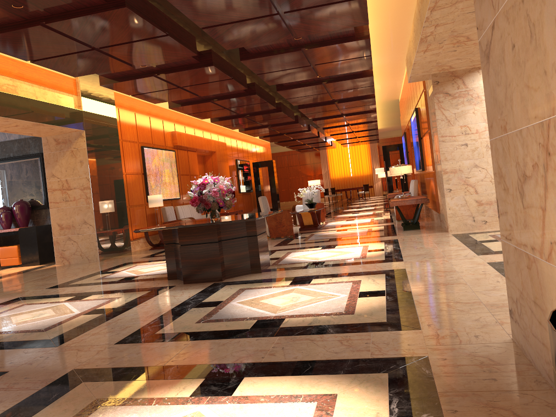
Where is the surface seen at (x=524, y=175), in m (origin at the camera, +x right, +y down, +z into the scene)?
(1.16, -0.15, 2.28)

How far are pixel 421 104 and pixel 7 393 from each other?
9.15 metres

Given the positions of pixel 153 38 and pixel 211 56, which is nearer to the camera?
pixel 153 38

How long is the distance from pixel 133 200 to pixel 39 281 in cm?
403

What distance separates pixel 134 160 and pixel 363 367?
10.4 metres

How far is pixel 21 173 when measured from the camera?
38.1 ft

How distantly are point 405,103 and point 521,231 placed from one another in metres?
13.3

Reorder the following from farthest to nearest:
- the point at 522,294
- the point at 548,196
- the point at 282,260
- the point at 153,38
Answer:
the point at 282,260 → the point at 153,38 → the point at 522,294 → the point at 548,196

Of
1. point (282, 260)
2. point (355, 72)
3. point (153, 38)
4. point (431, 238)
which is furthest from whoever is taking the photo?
point (355, 72)

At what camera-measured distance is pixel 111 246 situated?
10.6 m

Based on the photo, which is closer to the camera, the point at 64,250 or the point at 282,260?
the point at 282,260

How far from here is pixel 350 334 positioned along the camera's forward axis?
337cm

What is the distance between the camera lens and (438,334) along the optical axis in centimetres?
317

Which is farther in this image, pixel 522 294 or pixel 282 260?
pixel 282 260

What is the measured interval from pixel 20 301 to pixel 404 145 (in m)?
14.5

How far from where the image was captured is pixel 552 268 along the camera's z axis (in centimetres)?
204

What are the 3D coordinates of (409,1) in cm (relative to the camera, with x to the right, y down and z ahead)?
(238, -374, 869)

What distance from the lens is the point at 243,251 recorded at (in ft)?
20.8

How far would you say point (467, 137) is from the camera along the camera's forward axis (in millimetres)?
8212

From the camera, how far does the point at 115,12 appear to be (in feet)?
18.1

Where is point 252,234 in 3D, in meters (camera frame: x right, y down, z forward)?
(-0.33, 0.34, 6.36)

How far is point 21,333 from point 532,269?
425cm

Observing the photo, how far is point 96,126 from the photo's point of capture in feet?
34.4
